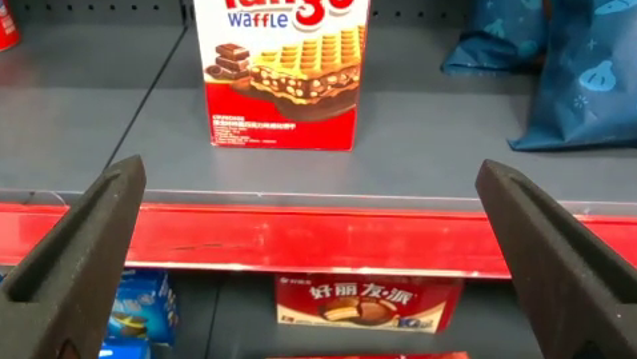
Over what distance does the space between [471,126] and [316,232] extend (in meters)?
0.162

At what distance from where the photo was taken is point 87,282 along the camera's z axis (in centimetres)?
8.2

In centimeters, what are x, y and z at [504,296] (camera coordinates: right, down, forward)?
(29.7, 18.9, 71.9)

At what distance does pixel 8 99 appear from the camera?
1.159ft

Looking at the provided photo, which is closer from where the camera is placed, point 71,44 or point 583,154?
point 583,154

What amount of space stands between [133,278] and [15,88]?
0.296 m

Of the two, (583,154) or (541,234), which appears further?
(583,154)

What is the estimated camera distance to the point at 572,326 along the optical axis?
0.087 meters

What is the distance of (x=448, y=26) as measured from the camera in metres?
0.524

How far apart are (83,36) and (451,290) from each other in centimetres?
56.6

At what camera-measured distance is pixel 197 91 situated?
0.376 m

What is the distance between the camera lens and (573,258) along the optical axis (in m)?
0.092

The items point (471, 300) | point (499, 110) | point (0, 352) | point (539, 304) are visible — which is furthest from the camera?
point (471, 300)

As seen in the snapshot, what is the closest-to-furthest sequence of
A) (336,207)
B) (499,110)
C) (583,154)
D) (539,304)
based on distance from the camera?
(539,304) → (336,207) → (583,154) → (499,110)

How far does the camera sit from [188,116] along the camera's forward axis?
34.3cm

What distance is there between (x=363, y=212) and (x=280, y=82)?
0.103 meters

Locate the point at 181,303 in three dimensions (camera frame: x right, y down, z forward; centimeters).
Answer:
(-22.1, 20.1, 68.6)

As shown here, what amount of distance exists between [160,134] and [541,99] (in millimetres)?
285

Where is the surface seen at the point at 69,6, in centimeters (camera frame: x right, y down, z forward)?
(-29.1, -20.3, 48.7)

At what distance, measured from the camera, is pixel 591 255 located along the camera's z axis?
0.093 m

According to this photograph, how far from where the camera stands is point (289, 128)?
12.32 inches

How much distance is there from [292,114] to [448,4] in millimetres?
302

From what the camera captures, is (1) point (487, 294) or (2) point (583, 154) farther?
(1) point (487, 294)
